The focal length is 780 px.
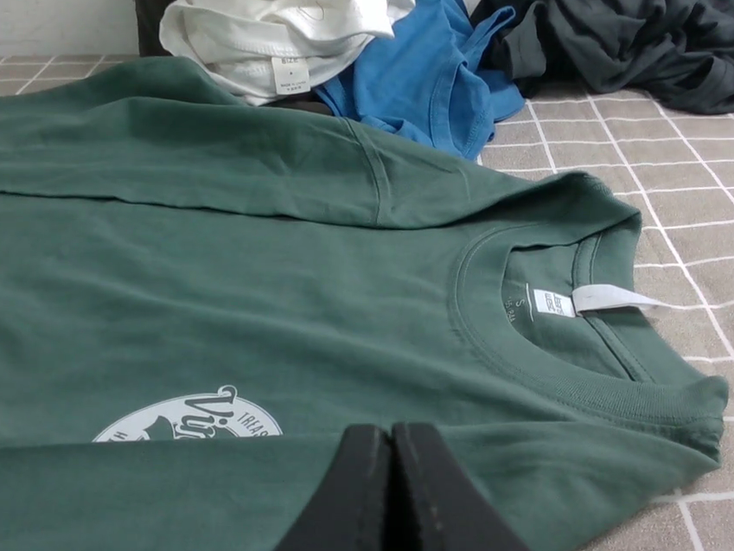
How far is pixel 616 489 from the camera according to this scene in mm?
288

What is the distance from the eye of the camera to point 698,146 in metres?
0.506

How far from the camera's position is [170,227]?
46.4cm

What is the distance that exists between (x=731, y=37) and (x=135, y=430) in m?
0.461

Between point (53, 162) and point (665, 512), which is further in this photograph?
point (53, 162)

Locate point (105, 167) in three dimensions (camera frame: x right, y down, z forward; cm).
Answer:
(-16.2, -6.7, 48.6)

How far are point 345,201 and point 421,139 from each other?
8.6cm

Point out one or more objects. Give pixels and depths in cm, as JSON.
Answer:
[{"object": "collar", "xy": [572, 368], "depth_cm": 34.7}]

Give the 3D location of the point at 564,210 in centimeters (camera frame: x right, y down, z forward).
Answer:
(11.1, -3.7, 44.3)

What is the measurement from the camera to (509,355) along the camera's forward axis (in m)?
0.363

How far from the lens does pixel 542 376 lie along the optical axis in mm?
347

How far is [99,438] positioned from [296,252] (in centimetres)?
15.8

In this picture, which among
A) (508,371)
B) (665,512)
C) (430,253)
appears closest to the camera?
(665,512)

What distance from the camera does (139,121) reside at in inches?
20.07

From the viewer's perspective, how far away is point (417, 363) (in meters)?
0.358

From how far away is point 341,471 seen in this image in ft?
0.321

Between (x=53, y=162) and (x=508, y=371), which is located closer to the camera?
(x=508, y=371)

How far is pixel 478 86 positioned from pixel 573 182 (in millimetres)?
115
